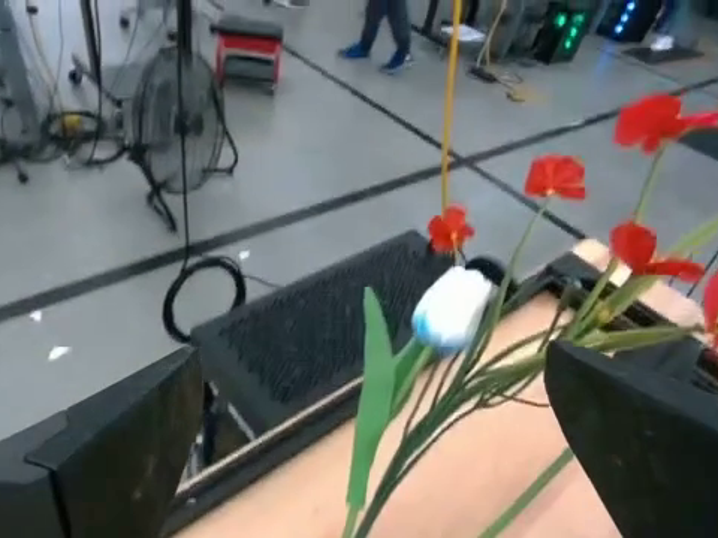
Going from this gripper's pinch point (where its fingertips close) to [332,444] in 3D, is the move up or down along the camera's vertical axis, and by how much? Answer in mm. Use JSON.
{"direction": "down", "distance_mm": 131}

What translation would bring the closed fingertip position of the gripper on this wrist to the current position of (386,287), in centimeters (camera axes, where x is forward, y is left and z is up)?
(86.6, -5.1, -1.7)

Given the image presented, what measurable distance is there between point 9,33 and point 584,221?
2.72 m

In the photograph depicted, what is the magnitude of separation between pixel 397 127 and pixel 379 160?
1.432ft

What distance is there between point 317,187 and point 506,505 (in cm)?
194.7

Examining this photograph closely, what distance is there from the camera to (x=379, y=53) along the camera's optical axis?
373.7 cm

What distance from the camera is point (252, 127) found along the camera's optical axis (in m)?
2.55

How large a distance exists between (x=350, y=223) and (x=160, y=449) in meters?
2.01

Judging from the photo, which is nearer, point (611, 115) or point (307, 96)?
point (307, 96)

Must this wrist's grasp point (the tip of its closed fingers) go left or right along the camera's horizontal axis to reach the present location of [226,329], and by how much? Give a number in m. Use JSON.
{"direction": "left", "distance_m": 0.232}

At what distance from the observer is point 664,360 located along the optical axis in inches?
22.00

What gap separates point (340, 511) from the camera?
373mm

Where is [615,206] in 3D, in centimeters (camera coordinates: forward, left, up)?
(259.1, -132.2, 32.1)

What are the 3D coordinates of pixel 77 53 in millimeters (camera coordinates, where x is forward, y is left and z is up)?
(2670, 1626, 1248)

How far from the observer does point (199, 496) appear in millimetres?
346

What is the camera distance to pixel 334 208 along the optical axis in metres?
2.15

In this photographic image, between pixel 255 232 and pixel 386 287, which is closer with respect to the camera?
pixel 386 287

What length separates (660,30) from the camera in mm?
4768

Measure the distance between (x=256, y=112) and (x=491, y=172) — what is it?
1.33 metres

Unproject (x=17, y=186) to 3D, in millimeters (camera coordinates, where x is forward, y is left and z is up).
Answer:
(1849, 1380, 336)

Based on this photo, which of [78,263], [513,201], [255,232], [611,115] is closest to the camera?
[78,263]

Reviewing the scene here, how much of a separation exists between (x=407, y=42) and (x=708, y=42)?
10.745ft

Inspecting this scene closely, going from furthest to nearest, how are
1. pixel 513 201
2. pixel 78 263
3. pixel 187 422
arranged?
pixel 513 201, pixel 78 263, pixel 187 422

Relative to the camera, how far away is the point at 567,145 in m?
3.09

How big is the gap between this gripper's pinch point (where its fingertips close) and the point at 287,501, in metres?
0.31

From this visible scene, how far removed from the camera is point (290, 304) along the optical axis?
896 millimetres

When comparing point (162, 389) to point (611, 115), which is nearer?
point (162, 389)
